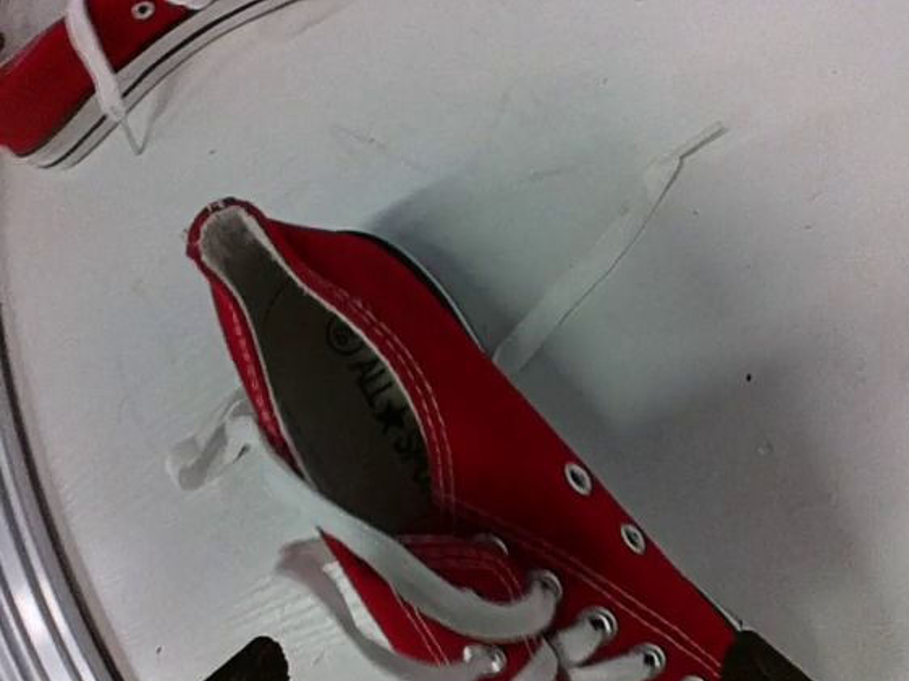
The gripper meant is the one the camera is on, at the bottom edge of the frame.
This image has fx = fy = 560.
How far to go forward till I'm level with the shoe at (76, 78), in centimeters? 13.9 centimeters
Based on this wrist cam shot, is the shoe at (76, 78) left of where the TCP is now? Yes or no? yes
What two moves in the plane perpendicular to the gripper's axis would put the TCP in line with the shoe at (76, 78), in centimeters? 18.0 centimeters to the left, then 13.2 centimeters up
